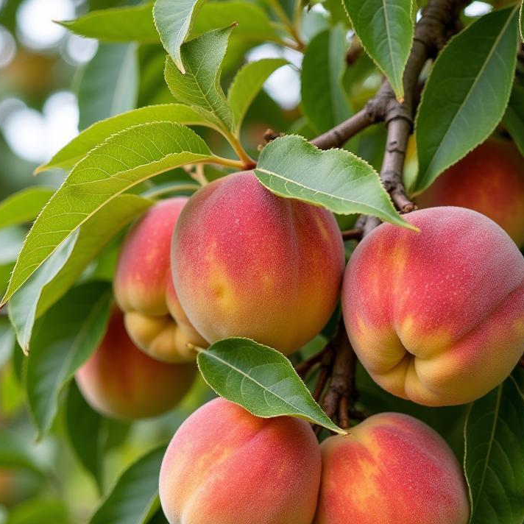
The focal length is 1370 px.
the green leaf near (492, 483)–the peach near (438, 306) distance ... 0.087 m
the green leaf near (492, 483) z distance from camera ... 0.534 m
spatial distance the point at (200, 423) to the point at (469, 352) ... 0.105 m
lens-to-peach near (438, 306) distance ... 0.484 m
